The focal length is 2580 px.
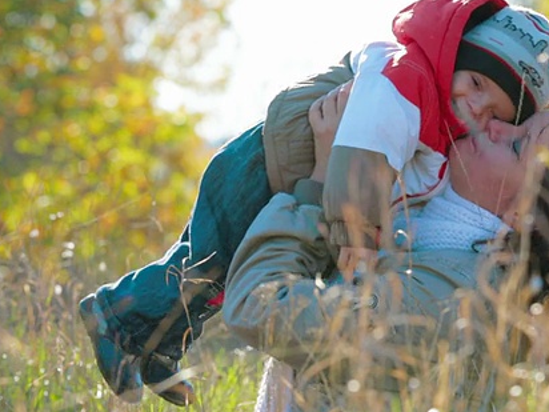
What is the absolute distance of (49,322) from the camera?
23.2ft

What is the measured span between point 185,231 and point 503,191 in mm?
1068

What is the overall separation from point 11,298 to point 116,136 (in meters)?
15.6

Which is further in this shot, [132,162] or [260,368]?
[132,162]

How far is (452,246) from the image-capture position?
5764mm

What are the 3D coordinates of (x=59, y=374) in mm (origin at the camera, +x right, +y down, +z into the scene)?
(-554, 432, 6651)

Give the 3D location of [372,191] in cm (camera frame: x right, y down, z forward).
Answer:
(21, -3, 561)

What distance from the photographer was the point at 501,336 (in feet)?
13.6

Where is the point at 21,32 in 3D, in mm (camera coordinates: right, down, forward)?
(-2128, -1460, 21804)

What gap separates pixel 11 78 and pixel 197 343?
13.9 m

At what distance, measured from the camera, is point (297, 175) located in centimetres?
638

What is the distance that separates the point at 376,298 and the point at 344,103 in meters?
0.94

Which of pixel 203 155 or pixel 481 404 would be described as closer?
pixel 481 404

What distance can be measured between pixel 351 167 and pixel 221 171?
89cm

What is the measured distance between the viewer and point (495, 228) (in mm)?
5779

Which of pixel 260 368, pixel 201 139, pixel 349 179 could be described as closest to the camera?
pixel 349 179

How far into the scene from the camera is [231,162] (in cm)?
649

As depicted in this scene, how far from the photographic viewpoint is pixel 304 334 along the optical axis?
17.1 feet

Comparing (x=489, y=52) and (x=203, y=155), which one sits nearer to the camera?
(x=489, y=52)

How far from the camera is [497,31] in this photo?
6.50m

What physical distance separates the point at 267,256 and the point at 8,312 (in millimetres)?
2622

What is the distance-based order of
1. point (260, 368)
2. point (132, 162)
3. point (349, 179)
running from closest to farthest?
point (349, 179) < point (260, 368) < point (132, 162)

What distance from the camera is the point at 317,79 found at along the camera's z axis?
6.61 meters
